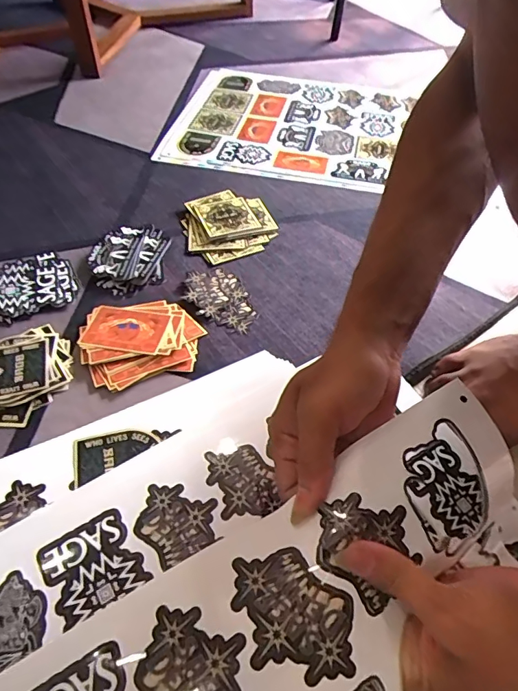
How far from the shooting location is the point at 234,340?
0.458 meters

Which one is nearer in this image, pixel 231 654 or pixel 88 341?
pixel 231 654

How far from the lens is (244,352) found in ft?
1.474

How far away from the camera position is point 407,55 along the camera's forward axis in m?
0.883

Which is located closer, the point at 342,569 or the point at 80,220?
the point at 342,569

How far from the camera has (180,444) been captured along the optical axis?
0.358 meters

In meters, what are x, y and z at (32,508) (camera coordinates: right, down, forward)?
(-0.161, 0.116, 0.323)

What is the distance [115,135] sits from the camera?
0.700 metres

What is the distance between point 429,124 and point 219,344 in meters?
0.261

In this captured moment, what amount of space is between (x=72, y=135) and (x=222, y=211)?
324 millimetres

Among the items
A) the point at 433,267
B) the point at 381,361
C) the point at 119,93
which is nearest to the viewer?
the point at 381,361

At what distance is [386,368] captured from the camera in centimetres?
29.2

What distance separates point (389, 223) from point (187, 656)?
0.298 meters

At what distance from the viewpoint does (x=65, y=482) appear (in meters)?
0.336

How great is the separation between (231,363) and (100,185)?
1.130ft

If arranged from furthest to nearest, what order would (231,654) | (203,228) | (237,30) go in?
1. (237,30)
2. (203,228)
3. (231,654)

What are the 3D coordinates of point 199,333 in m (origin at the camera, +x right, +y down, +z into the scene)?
(-0.060, -0.012, 0.460)

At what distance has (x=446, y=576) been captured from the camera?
11.02 inches

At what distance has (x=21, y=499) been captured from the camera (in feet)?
1.077

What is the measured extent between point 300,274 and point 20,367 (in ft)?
0.992

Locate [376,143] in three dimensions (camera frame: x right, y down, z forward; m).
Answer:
(0.180, -0.309, 0.695)

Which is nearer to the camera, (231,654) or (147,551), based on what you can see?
(231,654)

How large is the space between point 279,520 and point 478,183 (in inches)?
10.95
